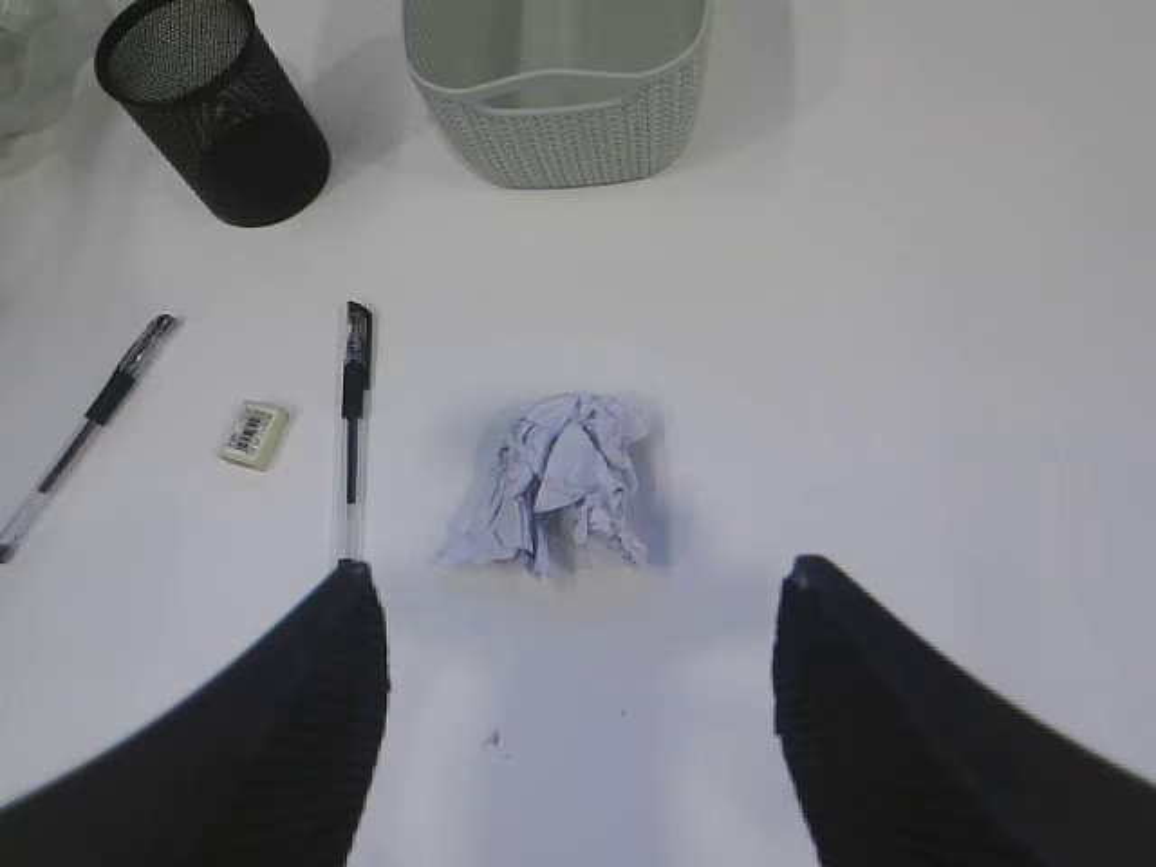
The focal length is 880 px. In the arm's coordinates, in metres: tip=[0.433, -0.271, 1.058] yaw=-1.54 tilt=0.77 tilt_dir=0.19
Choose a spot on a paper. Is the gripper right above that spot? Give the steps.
Paper: pixel (555, 479)
Going straight down, the gripper lands at: (663, 663)
Offset right in the picture ≈ -0.042 m
Offset up in the picture ≈ 0.076 m
Picture right, in the arm's axes = (cos(yaw), sin(yaw)) = (cos(-1.54), sin(-1.54)) = (0.031, -1.000)
Picture up, in the arm's axes = (-sin(yaw), cos(yaw)) = (1.000, 0.031)
Move = offset right × picture right + offset up × picture up = -0.042 × (0.031, -1.000) + 0.076 × (1.000, 0.031) = (0.075, 0.044) m
New position = tip + move = (0.433, -0.271) + (0.075, 0.044) = (0.508, -0.227) m
Length of the move = √(0.075² + 0.044²) = 0.087 m
Lined up (within 0.02 m)? 0.087 ≥ 0.02, so no
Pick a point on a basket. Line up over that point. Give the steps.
Basket: pixel (559, 91)
Going straight down, the gripper lands at: (663, 663)
Offset right in the picture ≈ -0.033 m
Offset up in the picture ≈ 0.253 m
Picture right, in the arm's axes = (cos(yaw), sin(yaw)) = (cos(-1.54), sin(-1.54)) = (0.031, -1.000)
Picture up, in the arm's axes = (-sin(yaw), cos(yaw)) = (1.000, 0.031)
Move = offset right × picture right + offset up × picture up = -0.033 × (0.031, -1.000) + 0.253 × (1.000, 0.031) = (0.252, 0.041) m
New position = tip + move = (0.433, -0.271) + (0.252, 0.041) = (0.685, -0.230) m
Length of the move = √(0.252² + 0.041²) = 0.255 m
Lined up already (within 0.02 m)? 0.255 ≥ 0.02, so no
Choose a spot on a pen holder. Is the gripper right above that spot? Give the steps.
Pen holder: pixel (215, 111)
Going straight down, the gripper lands at: (663, 663)
Offset right in the picture ≈ -0.204 m
Offset up in the picture ≈ 0.263 m
Picture right, in the arm's axes = (cos(yaw), sin(yaw)) = (cos(-1.54), sin(-1.54)) = (0.031, -1.000)
Picture up, in the arm's axes = (-sin(yaw), cos(yaw)) = (1.000, 0.031)
Move = offset right × picture right + offset up × picture up = -0.204 × (0.031, -1.000) + 0.263 × (1.000, 0.031) = (0.257, 0.212) m
New position = tip + move = (0.433, -0.271) + (0.257, 0.212) = (0.690, -0.059) m
Length of the move = √(0.257² + 0.212²) = 0.333 m
Lined up (within 0.02 m)? 0.333 ≥ 0.02, so no
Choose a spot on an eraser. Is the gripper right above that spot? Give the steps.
Eraser: pixel (255, 436)
Going straight down, the gripper lands at: (663, 663)
Offset right in the picture ≈ -0.199 m
Offset up in the picture ≈ 0.114 m
Picture right, in the arm's axes = (cos(yaw), sin(yaw)) = (cos(-1.54), sin(-1.54)) = (0.031, -1.000)
Picture up, in the arm's axes = (-sin(yaw), cos(yaw)) = (1.000, 0.031)
Move = offset right × picture right + offset up × picture up = -0.199 × (0.031, -1.000) + 0.114 × (1.000, 0.031) = (0.108, 0.203) m
New position = tip + move = (0.433, -0.271) + (0.108, 0.203) = (0.541, -0.068) m
Length of the move = √(0.108² + 0.203²) = 0.230 m
Lined up (within 0.02 m)? 0.230 ≥ 0.02, so no
